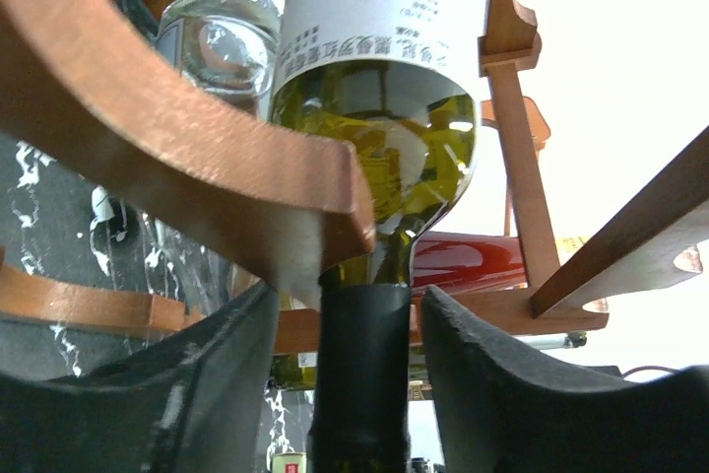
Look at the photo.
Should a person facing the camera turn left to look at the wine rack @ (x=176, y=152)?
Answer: No.
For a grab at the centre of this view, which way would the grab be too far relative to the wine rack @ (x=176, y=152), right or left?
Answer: Right.
